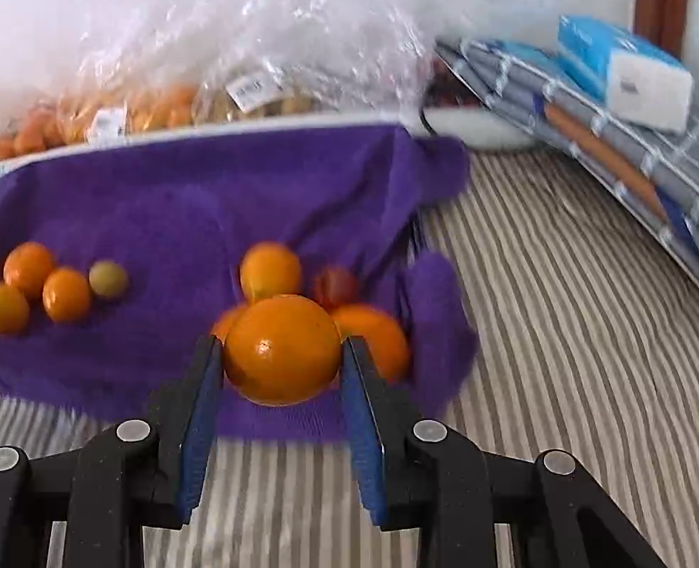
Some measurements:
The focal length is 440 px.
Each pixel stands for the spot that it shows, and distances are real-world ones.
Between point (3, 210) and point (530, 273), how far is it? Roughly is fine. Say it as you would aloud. thirty-nine centimetres
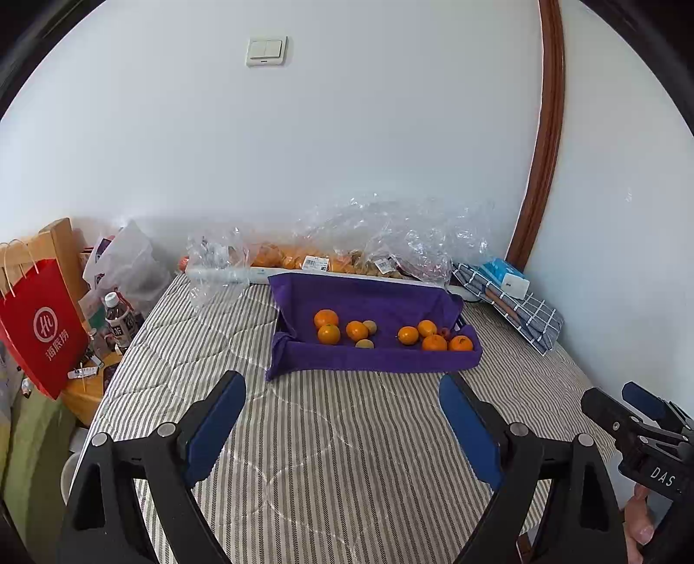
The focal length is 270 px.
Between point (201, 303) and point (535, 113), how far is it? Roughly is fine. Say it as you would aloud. one hundred two centimetres
